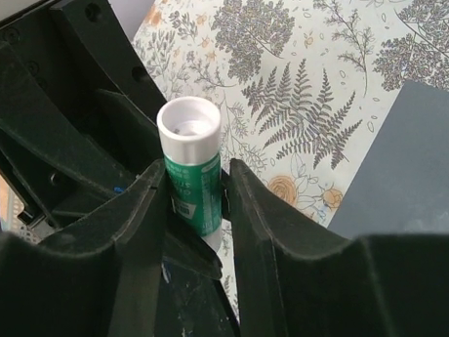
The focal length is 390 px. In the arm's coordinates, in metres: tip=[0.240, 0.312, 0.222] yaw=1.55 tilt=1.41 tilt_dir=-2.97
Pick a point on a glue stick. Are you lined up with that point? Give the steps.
Glue stick: at (187, 120)
Spot straight below the gripper: (419, 228)
Gap right in the image ~ 0.023 m, ignoring height (the point only appears left of the landing spot because of the viewpoint)
Gap up in the image ~ 0.004 m
Image right, in the arm's axes = (cos(yaw), sin(yaw)) = (cos(1.55), sin(1.55)) = (0.021, 1.000)
Image up, in the arm's axes = (-sin(yaw), cos(yaw)) = (-1.000, 0.021)
Move = gap right * image right + gap up * image up = 0.023 * (0.021, 1.000) + 0.004 * (-1.000, 0.021) = (-0.004, 0.023) m
New position = tip + move = (0.240, 0.312) + (-0.004, 0.023) = (0.236, 0.335) m
Distance to move = sqrt((-0.004)**2 + 0.023**2) = 0.023 m
Lined up (within 0.02 m)? 0.023 >= 0.02, so no
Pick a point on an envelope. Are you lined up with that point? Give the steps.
Envelope: at (441, 151)
Spot straight below the gripper: (419, 228)
Gap right in the image ~ 0.027 m
Gap up in the image ~ 0.050 m
Image right, in the arm's axes = (cos(yaw), sin(yaw)) = (cos(1.55), sin(1.55)) = (0.021, 1.000)
Image up, in the arm's axes = (-sin(yaw), cos(yaw)) = (-1.000, 0.021)
Move = gap right * image right + gap up * image up = 0.027 * (0.021, 1.000) + 0.050 * (-1.000, 0.021) = (-0.049, 0.028) m
New position = tip + move = (0.240, 0.312) + (-0.049, 0.028) = (0.191, 0.340) m
Distance to move = sqrt((-0.049)**2 + 0.028**2) = 0.056 m
Lined up (within 0.02 m)? 0.056 >= 0.02, so no
